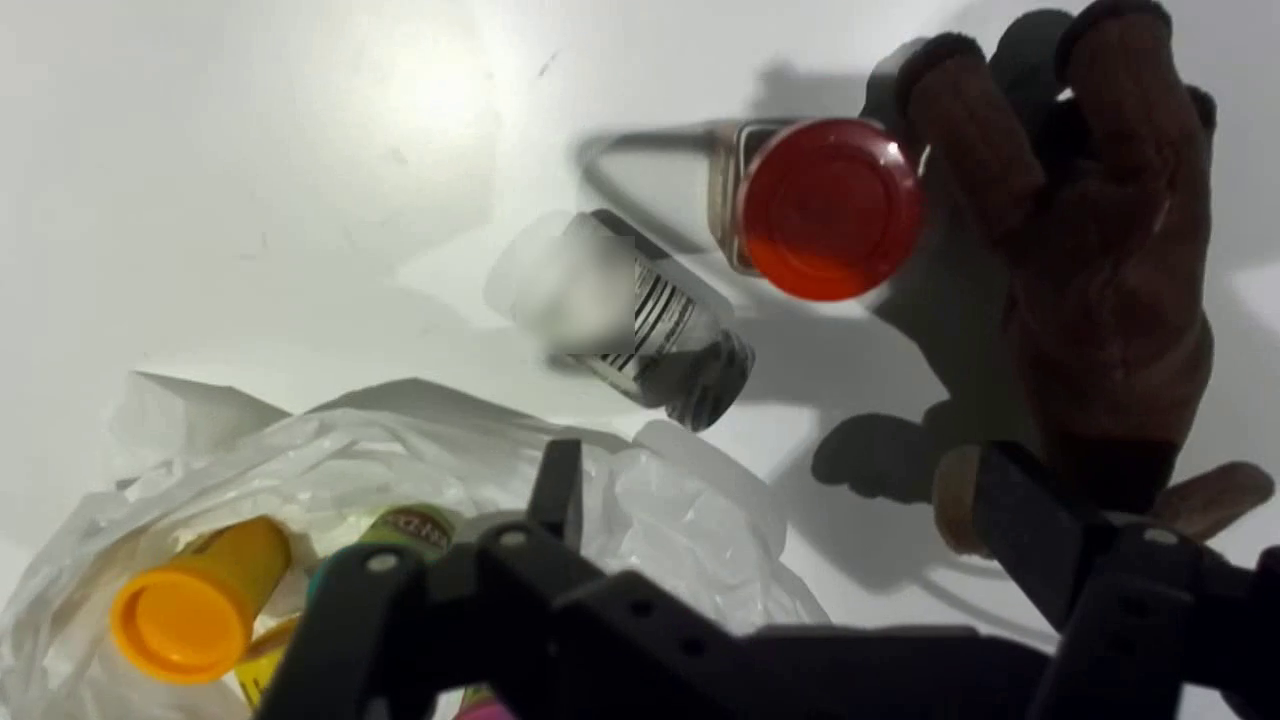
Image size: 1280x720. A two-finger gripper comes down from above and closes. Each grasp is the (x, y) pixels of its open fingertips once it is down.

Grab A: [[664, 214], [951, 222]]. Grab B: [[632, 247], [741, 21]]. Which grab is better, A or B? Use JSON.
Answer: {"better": "A", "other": "slips"}

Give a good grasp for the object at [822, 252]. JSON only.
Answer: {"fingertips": [[748, 305], [874, 87]]}

